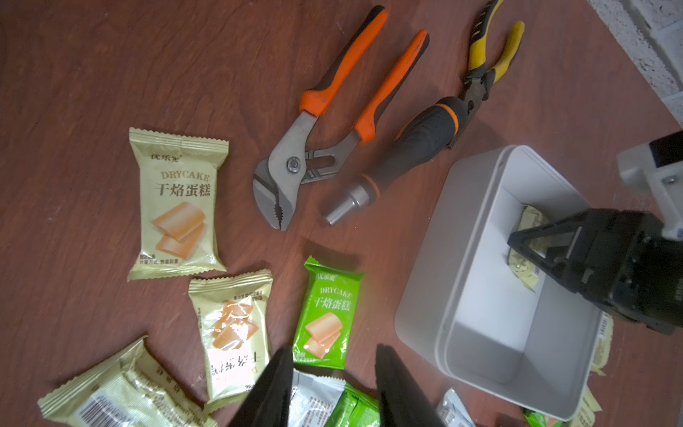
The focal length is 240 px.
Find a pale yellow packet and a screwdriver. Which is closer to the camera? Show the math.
Pale yellow packet: at (179, 162), depth ≈ 14.9 cm
Screwdriver: at (430, 132), depth ≈ 19.5 cm
Depths: 14.9 < 19.5
Closer to the camera: pale yellow packet
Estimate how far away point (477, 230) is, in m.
0.19
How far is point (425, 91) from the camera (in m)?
0.23
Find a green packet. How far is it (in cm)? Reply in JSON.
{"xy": [323, 330], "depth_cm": 18.1}
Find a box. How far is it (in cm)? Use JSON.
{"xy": [508, 338], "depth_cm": 26.6}
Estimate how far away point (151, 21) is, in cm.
15.5
